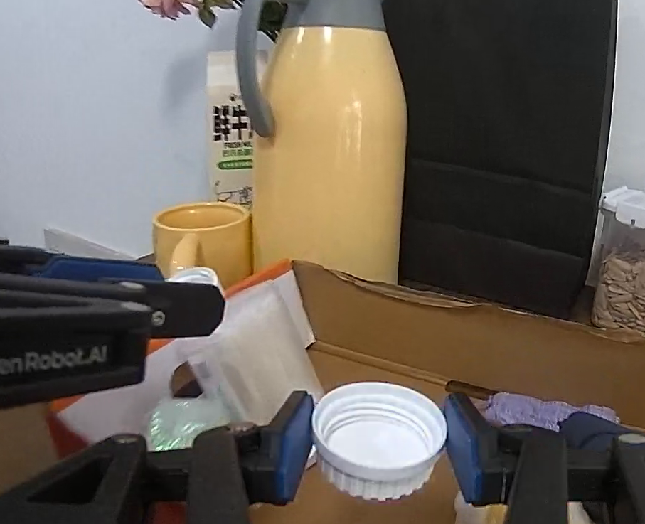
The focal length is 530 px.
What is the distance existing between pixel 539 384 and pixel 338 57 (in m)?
0.295

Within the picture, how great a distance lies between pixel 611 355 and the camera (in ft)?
0.981

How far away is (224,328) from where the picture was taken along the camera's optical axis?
28.0 cm

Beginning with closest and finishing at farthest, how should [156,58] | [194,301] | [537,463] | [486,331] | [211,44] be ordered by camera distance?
1. [537,463]
2. [194,301]
3. [486,331]
4. [211,44]
5. [156,58]

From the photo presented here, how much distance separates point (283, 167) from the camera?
44.0 centimetres

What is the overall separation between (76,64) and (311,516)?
42.73 inches

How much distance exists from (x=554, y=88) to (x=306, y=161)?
233 millimetres

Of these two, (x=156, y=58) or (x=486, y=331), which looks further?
(x=156, y=58)

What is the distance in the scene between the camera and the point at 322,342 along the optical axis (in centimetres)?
41.2

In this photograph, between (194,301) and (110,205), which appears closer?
(194,301)

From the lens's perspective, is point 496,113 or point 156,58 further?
point 156,58

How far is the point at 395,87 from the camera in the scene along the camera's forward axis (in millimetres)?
436

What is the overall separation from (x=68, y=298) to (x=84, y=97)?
1084 millimetres

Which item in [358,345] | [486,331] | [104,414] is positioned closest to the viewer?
[104,414]

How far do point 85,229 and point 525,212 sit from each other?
0.996m

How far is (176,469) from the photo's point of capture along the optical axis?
93 millimetres

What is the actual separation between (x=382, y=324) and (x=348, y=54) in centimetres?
21.9

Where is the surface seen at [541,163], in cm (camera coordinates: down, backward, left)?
(-9.3, -45.6, -20.1)

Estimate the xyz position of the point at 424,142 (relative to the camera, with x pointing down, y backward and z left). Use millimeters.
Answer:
(-123, -527, -103)

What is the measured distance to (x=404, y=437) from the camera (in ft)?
0.386

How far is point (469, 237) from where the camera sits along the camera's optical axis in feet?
1.695

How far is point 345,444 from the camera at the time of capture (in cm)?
11.6

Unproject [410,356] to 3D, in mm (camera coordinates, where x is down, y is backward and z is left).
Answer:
(69, -378, -64)
